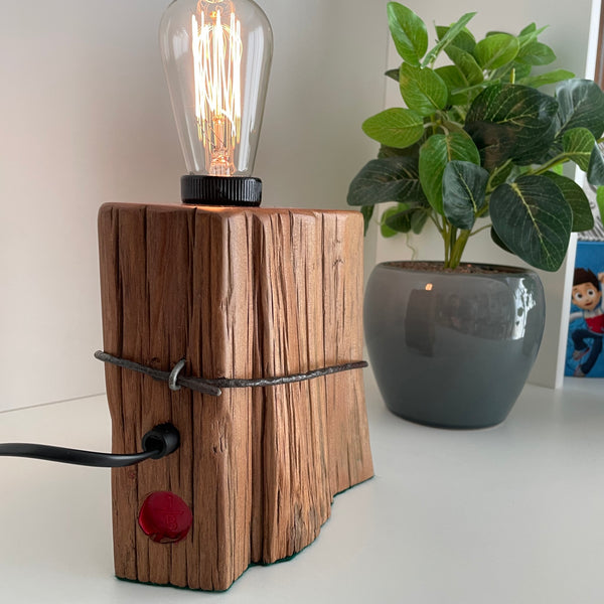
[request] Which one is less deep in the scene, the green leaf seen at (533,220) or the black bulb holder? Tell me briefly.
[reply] The black bulb holder is closer to the camera.
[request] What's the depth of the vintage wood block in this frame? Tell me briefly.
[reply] About 50.6 cm from the camera.
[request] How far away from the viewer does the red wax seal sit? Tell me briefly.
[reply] Maybe 51.8 cm.
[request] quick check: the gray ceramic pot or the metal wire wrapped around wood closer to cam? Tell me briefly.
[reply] The metal wire wrapped around wood is in front.
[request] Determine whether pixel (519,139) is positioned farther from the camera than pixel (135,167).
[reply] No.
